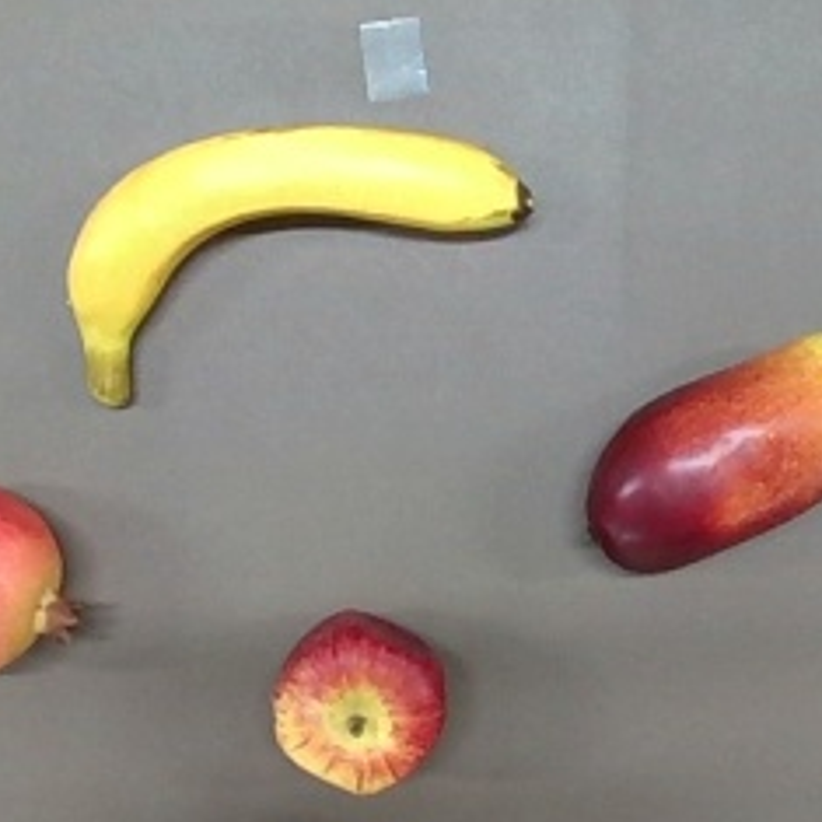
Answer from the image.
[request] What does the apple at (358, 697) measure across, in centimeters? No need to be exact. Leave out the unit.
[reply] 7
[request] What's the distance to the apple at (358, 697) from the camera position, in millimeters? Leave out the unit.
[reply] 520
